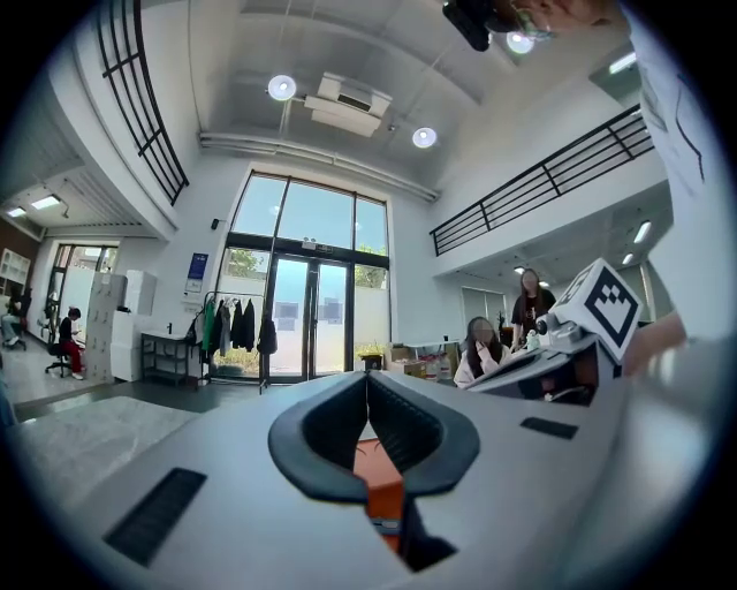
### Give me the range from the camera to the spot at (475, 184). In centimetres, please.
Estimated at 322.1 cm.

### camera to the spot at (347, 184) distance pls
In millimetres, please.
It's roughly 3822 mm from the lens.

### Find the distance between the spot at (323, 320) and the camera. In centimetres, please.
Its depth is about 315.8 cm.

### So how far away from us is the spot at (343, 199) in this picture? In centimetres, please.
393.1 cm.

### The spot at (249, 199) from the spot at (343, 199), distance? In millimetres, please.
That's roughly 2149 mm.

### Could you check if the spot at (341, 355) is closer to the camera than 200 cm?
No

